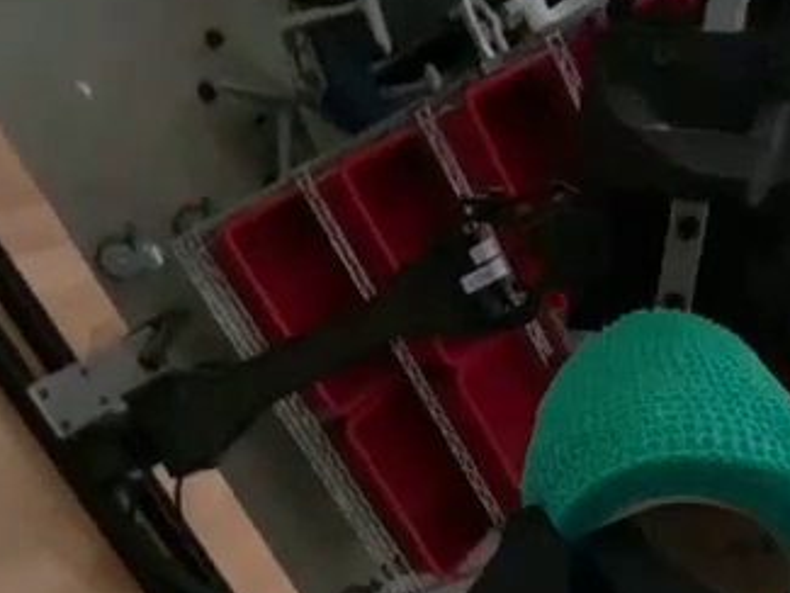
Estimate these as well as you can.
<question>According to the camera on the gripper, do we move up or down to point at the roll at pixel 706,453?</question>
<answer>Up</answer>
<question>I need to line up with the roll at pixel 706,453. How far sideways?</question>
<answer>Right: 1.6 centimeters</answer>
